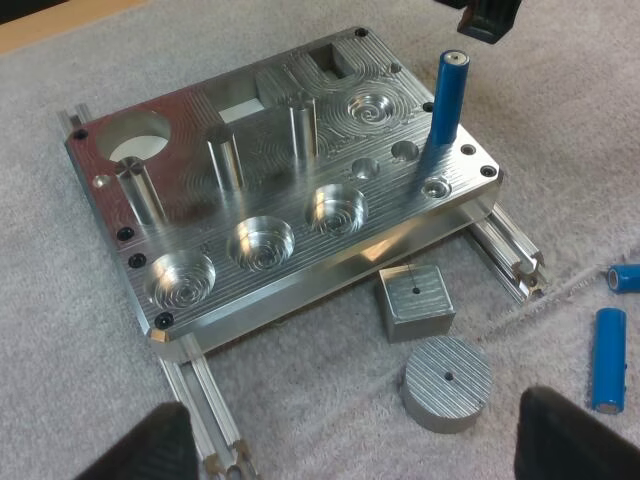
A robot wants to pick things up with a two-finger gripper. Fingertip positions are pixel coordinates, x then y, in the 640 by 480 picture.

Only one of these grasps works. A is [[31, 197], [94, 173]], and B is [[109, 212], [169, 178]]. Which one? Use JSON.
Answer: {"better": "B", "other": "misses"}

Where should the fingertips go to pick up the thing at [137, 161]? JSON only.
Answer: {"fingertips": [[111, 209], [173, 186]]}

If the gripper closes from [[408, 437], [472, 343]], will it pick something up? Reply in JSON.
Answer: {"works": true}

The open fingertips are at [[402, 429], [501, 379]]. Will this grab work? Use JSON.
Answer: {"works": true}

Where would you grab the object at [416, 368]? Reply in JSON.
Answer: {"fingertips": [[388, 367], [501, 415]]}

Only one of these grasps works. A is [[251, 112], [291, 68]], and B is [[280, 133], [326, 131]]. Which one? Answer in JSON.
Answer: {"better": "B", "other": "misses"}

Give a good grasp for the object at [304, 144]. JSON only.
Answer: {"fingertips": [[264, 117], [336, 160]]}

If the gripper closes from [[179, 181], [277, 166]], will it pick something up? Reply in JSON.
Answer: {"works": true}

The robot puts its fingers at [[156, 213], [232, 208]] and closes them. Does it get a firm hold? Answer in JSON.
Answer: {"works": false, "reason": "misses"}

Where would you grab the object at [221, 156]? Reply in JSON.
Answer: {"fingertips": [[197, 174], [257, 161]]}

